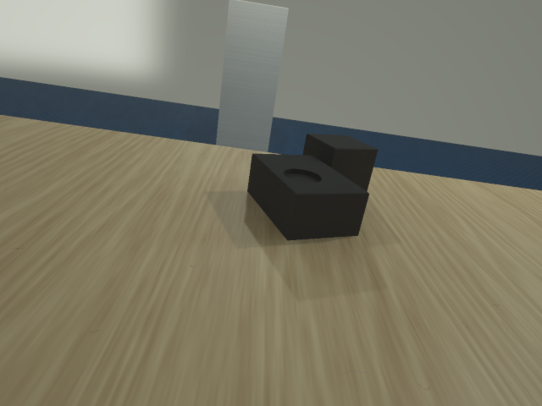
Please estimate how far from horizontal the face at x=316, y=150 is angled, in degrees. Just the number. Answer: 90
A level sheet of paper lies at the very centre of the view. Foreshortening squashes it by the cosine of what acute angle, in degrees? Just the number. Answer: 67
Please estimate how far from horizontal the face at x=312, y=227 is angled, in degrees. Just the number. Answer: 90
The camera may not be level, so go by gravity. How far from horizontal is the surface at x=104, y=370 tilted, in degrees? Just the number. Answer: 0
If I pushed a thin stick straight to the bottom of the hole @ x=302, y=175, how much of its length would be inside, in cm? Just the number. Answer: 0.4
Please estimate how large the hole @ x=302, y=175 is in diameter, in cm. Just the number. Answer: 2.7
